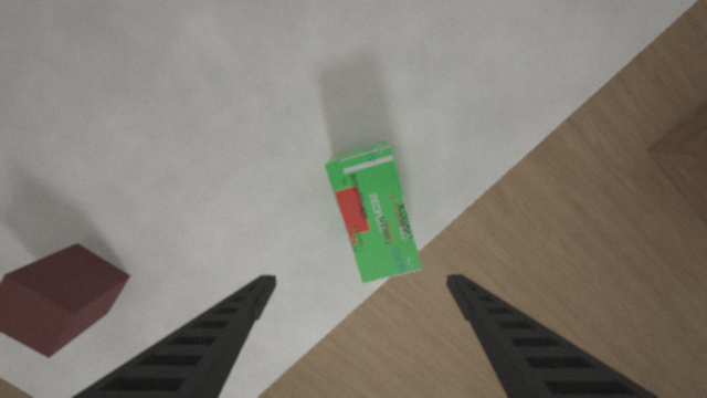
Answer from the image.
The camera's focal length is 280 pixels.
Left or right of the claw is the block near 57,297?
Left
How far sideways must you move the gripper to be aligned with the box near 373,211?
9 mm to the right
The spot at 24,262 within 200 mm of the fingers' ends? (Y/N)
N
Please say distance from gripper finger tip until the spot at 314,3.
About 188 mm
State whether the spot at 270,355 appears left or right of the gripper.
Left
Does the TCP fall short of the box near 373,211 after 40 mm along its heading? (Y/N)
Y
